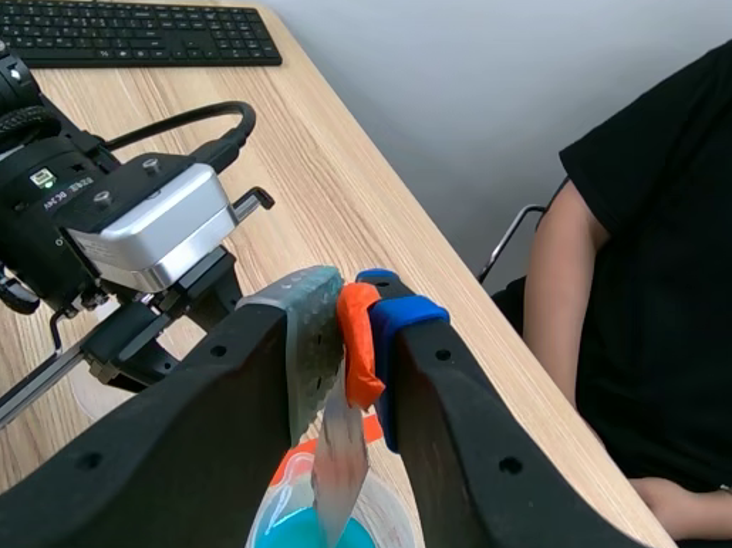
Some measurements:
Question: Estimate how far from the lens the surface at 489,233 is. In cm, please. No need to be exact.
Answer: 103 centimeters

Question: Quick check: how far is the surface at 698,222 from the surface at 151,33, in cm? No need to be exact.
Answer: 67 centimeters

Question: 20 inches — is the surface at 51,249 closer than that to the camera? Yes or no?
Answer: yes

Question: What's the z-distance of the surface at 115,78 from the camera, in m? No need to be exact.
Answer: 0.64 meters

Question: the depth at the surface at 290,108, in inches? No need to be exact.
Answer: 27 inches

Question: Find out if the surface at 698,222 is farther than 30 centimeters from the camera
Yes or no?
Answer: yes

